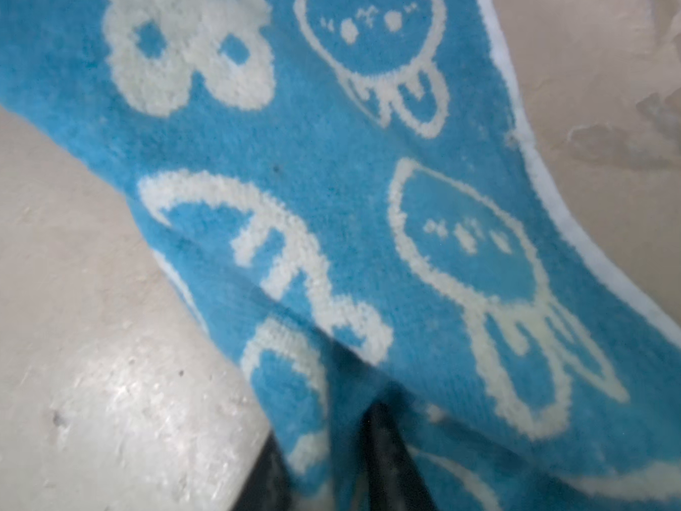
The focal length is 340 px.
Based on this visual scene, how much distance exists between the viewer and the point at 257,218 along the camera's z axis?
0.234 feet

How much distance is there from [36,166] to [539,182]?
0.541ft

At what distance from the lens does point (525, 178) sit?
0.109 metres

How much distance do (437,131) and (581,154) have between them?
0.156 feet

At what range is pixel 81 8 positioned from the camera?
0.063 m

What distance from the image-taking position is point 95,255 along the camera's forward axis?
0.107 m

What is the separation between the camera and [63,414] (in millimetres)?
103

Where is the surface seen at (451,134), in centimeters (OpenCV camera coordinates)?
(3.6, -3.7, 10.9)

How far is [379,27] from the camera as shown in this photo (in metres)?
0.112

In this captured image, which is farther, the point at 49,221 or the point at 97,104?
the point at 49,221

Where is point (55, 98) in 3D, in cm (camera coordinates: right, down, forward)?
(-5.4, -2.8, 6.2)

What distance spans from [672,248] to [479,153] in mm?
65

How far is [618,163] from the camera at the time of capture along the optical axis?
4.35 inches

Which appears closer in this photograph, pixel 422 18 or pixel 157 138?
pixel 157 138

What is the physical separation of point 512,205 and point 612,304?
39mm

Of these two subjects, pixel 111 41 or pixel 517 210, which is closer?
pixel 111 41

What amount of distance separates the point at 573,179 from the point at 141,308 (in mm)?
142

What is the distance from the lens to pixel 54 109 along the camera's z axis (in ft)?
0.206

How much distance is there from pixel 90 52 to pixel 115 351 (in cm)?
7.9

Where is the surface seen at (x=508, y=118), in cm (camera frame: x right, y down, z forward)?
(5.5, -4.3, 11.1)

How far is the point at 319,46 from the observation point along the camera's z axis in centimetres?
10.8
